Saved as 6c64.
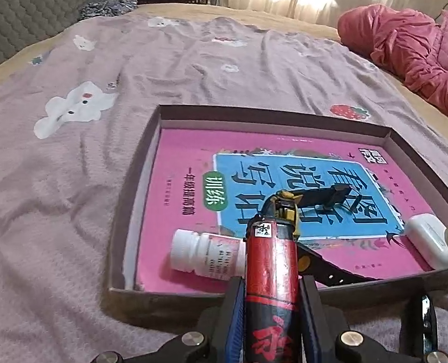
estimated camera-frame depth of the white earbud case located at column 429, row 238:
18.6 cm.
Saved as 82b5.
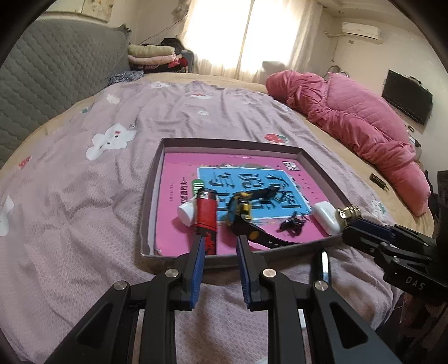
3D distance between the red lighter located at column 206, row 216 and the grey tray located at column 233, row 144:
19.3 cm.
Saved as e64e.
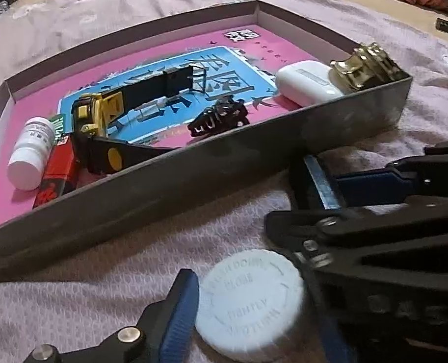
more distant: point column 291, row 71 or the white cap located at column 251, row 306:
Point column 291, row 71.
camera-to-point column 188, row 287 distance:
10.1 cm.
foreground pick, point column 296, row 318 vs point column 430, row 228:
Point column 430, row 228.
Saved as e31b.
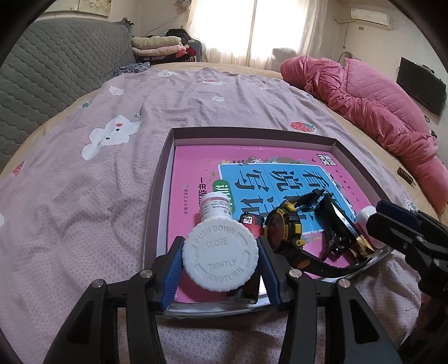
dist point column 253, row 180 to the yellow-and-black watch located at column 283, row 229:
9.7 cm.
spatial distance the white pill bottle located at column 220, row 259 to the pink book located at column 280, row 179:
14.7 cm.
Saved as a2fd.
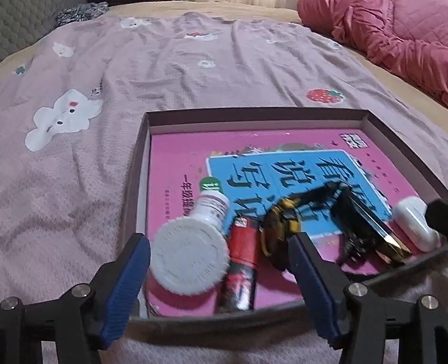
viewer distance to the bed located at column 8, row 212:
18.9 cm.
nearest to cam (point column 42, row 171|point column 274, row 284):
Point column 274, row 284.
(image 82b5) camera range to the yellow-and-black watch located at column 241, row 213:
17.4 cm.
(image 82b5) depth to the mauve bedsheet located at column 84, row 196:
19.2 cm.
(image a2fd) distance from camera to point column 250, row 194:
23.5 cm.
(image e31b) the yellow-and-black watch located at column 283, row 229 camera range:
11.6 cm.
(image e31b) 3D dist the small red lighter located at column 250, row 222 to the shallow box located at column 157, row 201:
8.5 cm.
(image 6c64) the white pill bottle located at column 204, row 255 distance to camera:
15.8 cm.
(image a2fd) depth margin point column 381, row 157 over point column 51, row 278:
13.4 cm.
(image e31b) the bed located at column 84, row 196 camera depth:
15.9 cm.
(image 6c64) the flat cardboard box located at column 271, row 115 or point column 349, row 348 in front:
Point column 349, row 348.
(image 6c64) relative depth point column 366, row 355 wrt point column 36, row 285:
-8.4 cm.
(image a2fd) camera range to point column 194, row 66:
46.0 cm.
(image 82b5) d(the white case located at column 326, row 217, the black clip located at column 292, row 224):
6.0 cm.
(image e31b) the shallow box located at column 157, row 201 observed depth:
14.5 cm.
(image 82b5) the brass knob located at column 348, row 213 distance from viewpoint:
19.8 cm.
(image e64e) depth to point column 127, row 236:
14.7 cm.
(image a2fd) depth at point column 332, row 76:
48.9 cm.
